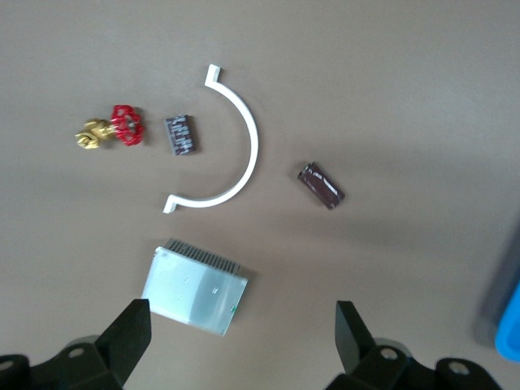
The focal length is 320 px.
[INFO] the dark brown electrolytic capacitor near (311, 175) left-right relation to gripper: right
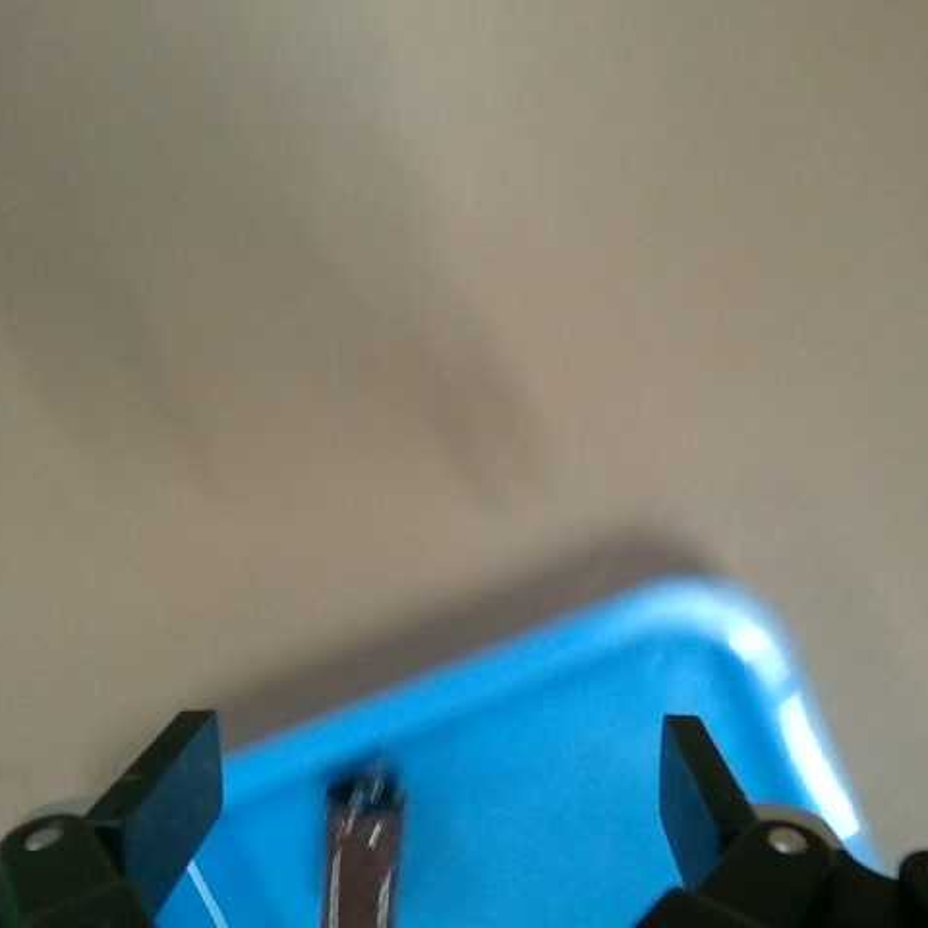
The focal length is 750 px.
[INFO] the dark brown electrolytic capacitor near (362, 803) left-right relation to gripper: left
